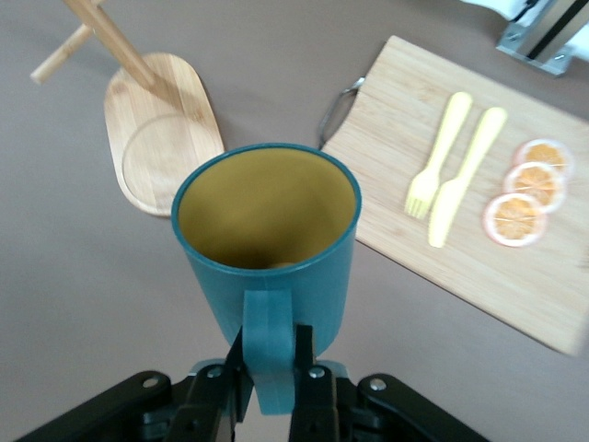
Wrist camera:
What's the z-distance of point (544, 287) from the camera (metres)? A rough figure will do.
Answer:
0.37
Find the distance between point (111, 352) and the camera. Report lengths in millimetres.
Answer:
410
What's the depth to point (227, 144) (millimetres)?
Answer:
442
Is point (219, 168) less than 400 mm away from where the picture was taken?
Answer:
Yes
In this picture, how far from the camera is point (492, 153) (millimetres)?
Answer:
396
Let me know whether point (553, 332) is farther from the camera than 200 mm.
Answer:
Yes
